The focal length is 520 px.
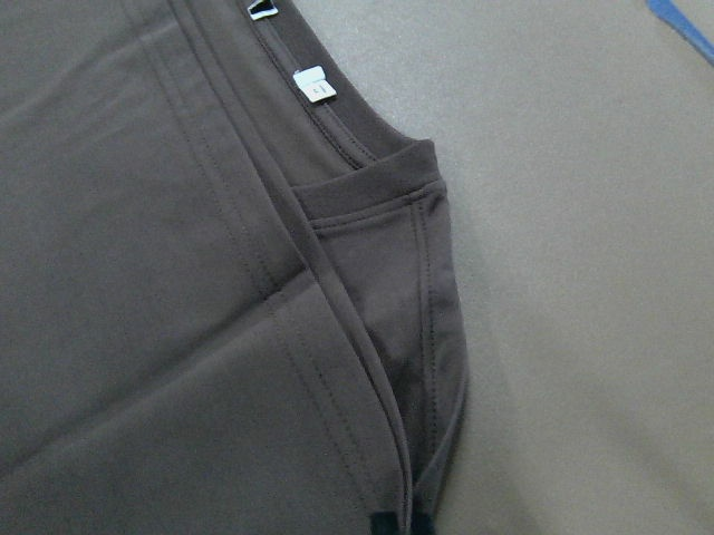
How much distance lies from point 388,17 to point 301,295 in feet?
0.46

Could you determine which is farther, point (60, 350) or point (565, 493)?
point (60, 350)

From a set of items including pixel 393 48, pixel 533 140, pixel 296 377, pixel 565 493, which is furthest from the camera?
pixel 393 48

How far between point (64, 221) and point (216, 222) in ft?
0.22

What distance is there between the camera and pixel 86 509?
177 millimetres

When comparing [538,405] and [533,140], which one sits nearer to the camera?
[538,405]

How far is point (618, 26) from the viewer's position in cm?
22.6

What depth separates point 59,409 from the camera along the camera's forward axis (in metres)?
0.19

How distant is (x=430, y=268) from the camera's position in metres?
0.20

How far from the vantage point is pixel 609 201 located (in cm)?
19.7

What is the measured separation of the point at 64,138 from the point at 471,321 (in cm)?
19.8

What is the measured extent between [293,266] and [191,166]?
0.07m

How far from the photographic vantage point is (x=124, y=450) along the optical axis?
0.601ft

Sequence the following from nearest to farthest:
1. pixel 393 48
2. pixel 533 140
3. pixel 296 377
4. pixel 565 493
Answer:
pixel 565 493 → pixel 296 377 → pixel 533 140 → pixel 393 48

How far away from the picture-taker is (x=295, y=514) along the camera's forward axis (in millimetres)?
170

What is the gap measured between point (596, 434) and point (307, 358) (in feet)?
0.33

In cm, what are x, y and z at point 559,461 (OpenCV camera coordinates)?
(6.5, 6.4, 16.7)

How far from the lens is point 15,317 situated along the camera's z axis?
0.21 meters

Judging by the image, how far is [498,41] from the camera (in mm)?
231

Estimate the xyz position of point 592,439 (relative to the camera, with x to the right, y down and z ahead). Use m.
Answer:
(0.077, 0.057, 0.168)

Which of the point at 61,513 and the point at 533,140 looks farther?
the point at 533,140

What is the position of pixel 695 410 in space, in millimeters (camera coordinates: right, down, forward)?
(110, 47, 168)

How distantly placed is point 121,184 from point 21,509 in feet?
0.42
